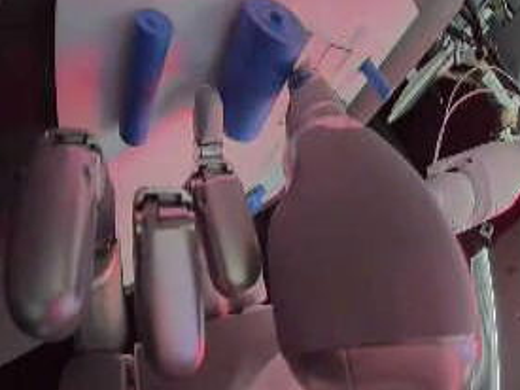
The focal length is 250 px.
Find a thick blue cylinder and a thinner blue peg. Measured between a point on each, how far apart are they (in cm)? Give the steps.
Thick blue cylinder: at (260, 67), depth ≈ 11.5 cm
Thinner blue peg: at (144, 74), depth ≈ 8.5 cm
Difference in the image plane ≈ 4.3 cm
Depth difference = 11.5 - 8.5 = 3.0 cm
Total distance = sqrt(difference in the image plane^2 + depth difference^2) = sqrt(4.3^2 + 3.0^2) = 5.2 cm
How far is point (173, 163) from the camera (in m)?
0.171
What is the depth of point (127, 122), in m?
0.098
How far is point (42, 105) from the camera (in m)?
0.077
